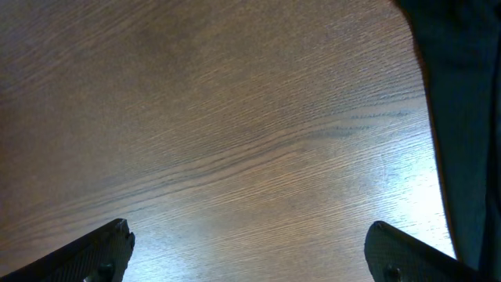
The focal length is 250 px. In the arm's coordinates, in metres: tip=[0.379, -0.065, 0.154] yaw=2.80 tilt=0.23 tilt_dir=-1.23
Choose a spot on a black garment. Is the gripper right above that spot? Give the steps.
Black garment: pixel (456, 24)
Where the gripper would land: (273, 135)
Offset right in the image ~ 0.141 m
Offset up in the image ~ 0.097 m
Image right, in the arm's axes = (cos(yaw), sin(yaw)) = (cos(2.80), sin(2.80)) = (-0.942, 0.335)
Image up, in the arm's axes = (-sin(yaw), cos(yaw)) = (-0.335, -0.942)
Move = offset right * image right + offset up * image up = 0.141 * (-0.942, 0.335) + 0.097 * (-0.335, -0.942) = (-0.165, -0.044) m
New position = tip + move = (0.379, -0.065) + (-0.165, -0.044) = (0.214, -0.109) m
Length of the move = sqrt((-0.165)**2 + (-0.044)**2) = 0.171 m
Lined up (within 0.02 m)? 0.171 >= 0.02, so no
